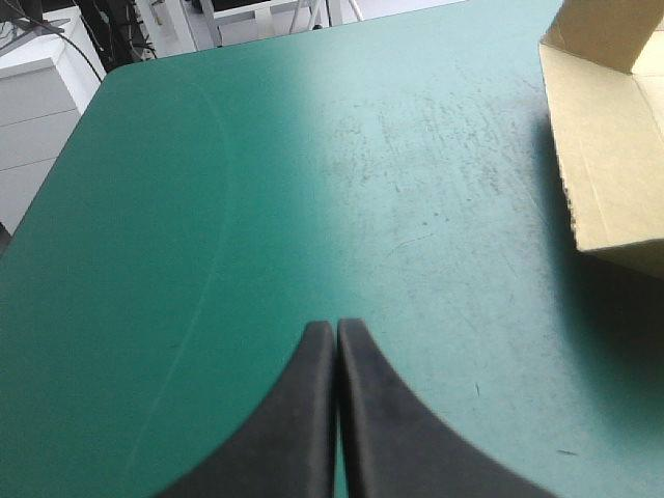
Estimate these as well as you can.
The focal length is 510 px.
How far is the surface at (192,417) from where the picture was taken?
=> It's about 302 mm away.
What distance separates the surface at (588,366) from the camera?
=> About 286 mm from the camera.
In three-dimensional space, how far apart are the surface at (42,243) and the surface at (588,366)?
=> Looks like 430 mm.
For the log: distance between the surface at (249,238) and the surface at (47,114)?
=> About 1385 mm apart.
Estimate the distance that separates the surface at (30,454) and the surface at (275,344).
=> Looks like 153 mm.
Is the surface at (30,454) located more distant from the camera compared to the surface at (47,114)? Reply YES or NO.
=> NO
